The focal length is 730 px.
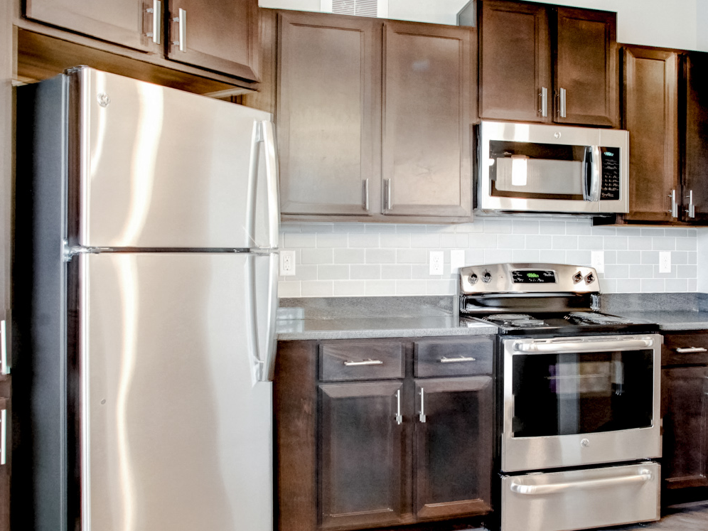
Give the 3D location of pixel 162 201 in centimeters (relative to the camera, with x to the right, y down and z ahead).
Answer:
(-53, -18, 223)

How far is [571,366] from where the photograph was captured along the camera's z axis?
119 inches

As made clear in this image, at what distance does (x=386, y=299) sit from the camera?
3.56 m

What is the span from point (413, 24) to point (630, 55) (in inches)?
43.5

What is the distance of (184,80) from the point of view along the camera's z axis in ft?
9.74

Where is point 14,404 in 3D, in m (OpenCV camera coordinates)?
(-0.91, 0.39, 2.18)

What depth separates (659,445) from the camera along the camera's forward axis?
308 cm

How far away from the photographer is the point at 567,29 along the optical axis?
11.1 ft

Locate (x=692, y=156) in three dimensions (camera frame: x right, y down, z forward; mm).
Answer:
(1737, -564, 3530)

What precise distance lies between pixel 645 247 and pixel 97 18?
2822 millimetres

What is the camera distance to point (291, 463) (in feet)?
9.57

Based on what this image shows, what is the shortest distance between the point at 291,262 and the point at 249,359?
106cm

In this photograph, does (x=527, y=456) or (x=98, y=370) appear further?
(x=527, y=456)

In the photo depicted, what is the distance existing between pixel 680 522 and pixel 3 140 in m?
2.96

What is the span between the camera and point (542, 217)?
3.68 metres

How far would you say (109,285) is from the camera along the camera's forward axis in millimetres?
2100

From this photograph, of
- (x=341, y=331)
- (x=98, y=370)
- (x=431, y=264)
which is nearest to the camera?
(x=98, y=370)

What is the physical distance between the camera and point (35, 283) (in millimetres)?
2162

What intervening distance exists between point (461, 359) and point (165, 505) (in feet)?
4.27

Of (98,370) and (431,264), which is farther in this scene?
(431,264)

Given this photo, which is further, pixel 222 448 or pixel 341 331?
pixel 341 331

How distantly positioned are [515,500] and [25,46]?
7.87 ft

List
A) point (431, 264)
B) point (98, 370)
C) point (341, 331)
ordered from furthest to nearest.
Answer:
point (431, 264) > point (341, 331) > point (98, 370)
